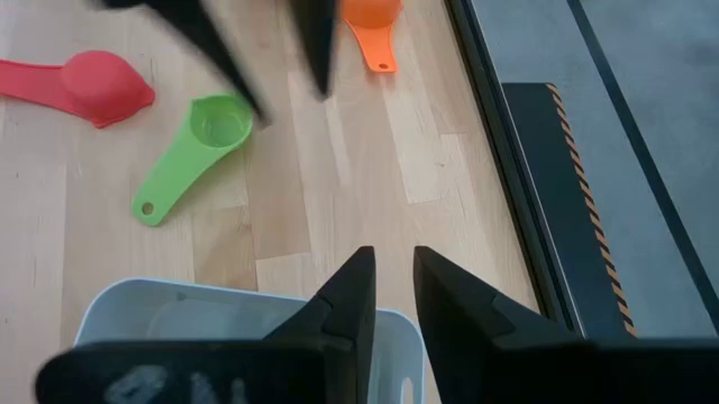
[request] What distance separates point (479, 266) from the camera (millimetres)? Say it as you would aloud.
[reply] Three hundred thirty millimetres.
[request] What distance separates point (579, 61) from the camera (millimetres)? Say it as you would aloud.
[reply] One thousand six hundred two millimetres.
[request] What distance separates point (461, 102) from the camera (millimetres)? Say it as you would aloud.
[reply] Three hundred eighty-one millimetres.
